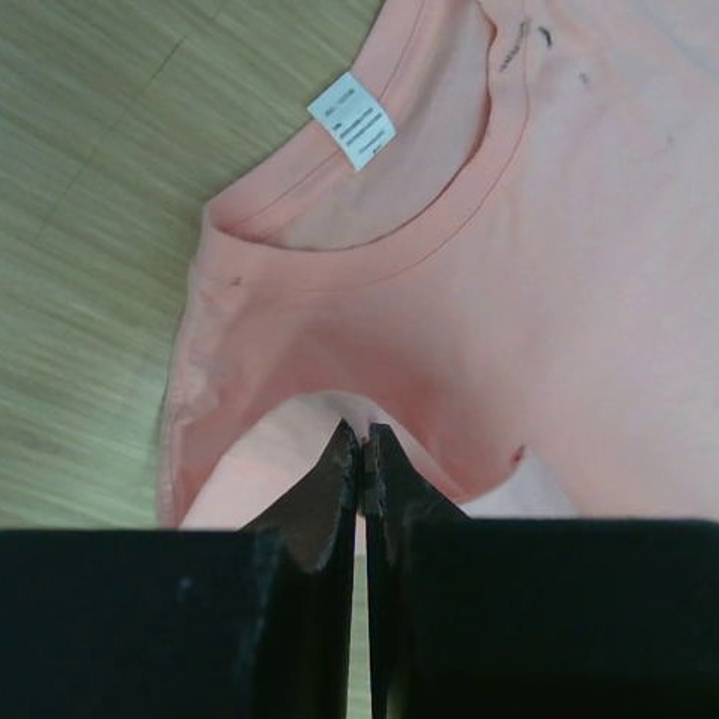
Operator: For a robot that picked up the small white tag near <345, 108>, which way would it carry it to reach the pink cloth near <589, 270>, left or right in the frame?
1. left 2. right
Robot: 2
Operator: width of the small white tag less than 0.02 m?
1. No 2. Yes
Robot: 1
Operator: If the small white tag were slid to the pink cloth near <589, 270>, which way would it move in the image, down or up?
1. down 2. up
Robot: 1
